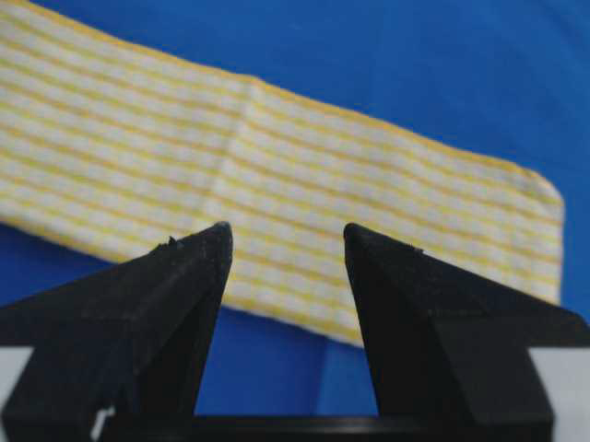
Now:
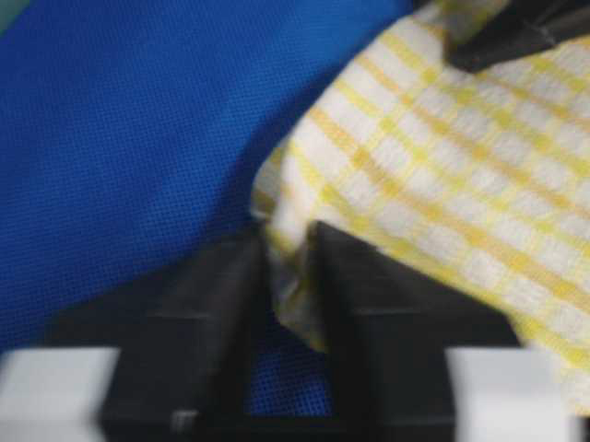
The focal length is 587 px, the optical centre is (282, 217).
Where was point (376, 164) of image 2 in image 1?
out of view
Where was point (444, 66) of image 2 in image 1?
out of view
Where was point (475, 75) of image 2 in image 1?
out of view
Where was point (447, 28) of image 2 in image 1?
out of view
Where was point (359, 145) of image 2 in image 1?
out of view
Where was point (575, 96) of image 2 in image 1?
[40, 56]
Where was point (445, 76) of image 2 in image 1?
out of view
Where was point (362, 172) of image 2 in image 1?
out of view
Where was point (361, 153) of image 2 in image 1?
out of view
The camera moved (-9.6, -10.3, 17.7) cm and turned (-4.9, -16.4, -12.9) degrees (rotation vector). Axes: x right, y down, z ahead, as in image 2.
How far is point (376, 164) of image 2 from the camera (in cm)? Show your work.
In image 1: out of view, so can't triangulate
Depth by eye ≈ 17.3 cm
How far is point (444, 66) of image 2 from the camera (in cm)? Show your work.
In image 1: out of view, so can't triangulate
Depth by eye ≈ 18.2 cm
